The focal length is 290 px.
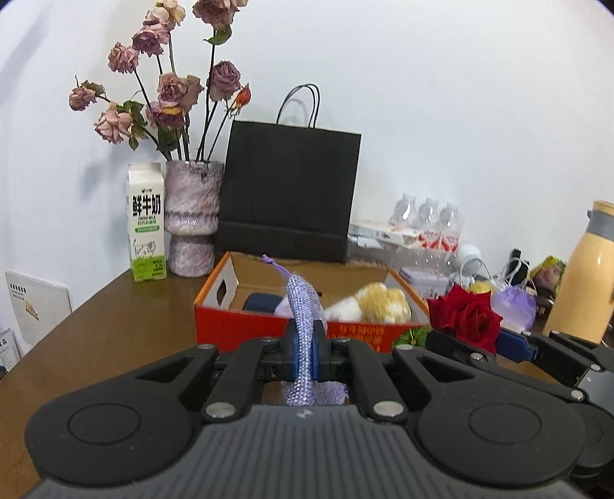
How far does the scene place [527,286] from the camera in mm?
659

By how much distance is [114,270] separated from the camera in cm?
68.4

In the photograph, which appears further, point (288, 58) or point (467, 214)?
point (467, 214)

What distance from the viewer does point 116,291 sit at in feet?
1.50

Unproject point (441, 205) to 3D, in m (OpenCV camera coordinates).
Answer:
(0.348, -0.126, 0.660)

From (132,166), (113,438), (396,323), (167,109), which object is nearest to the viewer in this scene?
(113,438)

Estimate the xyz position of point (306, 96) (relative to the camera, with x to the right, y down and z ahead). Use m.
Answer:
(0.005, -0.363, 0.580)

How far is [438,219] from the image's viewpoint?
64.5cm

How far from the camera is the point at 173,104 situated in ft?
1.27

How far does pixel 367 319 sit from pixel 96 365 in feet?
1.22

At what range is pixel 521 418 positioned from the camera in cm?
4.4

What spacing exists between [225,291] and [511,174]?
80.1 centimetres

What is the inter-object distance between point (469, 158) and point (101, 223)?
1.01 meters

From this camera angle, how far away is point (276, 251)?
0.56 m

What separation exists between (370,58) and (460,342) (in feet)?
2.18

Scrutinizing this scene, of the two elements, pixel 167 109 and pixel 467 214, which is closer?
pixel 167 109

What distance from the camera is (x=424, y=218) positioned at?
2.128 feet

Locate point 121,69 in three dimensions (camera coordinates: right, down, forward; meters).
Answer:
(-0.351, -0.356, 0.374)

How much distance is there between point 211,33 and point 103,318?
0.67m

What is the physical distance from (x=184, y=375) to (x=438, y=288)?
1.978 feet

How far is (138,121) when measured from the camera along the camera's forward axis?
0.46 meters

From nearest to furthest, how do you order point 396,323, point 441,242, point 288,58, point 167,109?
point 396,323 < point 167,109 < point 288,58 < point 441,242

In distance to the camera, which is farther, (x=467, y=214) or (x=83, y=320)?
(x=467, y=214)
